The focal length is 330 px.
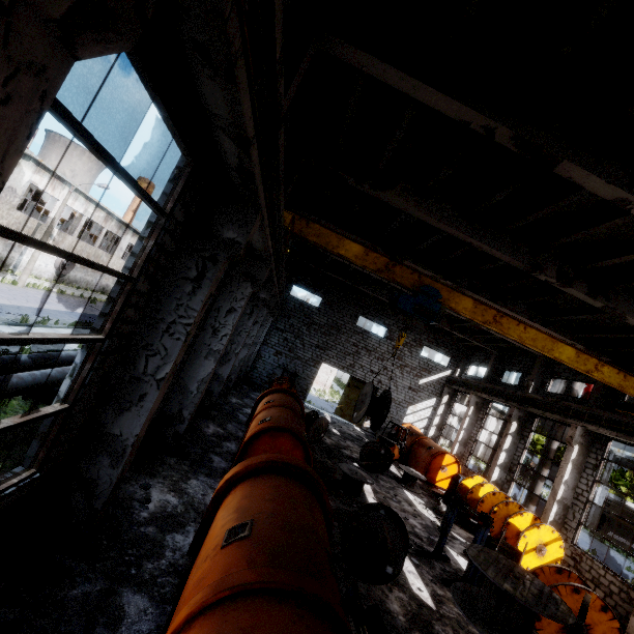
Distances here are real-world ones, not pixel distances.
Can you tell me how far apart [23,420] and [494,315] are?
13.4 m

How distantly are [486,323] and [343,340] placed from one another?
56.1 feet

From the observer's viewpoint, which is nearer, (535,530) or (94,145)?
(94,145)

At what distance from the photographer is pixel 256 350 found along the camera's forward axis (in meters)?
27.7

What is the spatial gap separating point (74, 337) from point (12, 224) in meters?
34.5

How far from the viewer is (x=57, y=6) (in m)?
1.45

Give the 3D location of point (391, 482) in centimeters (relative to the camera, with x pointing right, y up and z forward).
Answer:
(383, -853, 1696)

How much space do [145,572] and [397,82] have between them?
10.2m

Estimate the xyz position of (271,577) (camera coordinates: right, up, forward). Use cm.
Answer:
(-48, -279, 353)

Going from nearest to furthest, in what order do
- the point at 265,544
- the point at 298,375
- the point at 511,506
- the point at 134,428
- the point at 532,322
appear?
1. the point at 265,544
2. the point at 134,428
3. the point at 511,506
4. the point at 532,322
5. the point at 298,375

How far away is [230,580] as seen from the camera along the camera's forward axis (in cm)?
354

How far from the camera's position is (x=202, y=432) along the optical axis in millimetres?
12640

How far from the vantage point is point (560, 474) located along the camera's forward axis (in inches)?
622

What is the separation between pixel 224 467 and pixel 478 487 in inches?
499

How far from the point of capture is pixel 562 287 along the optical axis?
37.9 feet

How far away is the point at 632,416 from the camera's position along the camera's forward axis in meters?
14.7

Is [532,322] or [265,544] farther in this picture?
[532,322]

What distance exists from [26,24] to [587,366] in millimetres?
16611

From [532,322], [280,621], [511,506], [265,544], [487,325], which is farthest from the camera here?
[532,322]

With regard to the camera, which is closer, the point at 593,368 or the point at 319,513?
the point at 319,513

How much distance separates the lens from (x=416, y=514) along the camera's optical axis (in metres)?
14.0

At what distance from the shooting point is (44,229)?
105 feet

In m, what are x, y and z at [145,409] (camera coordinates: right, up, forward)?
(-2.88, -1.56, 5.61)
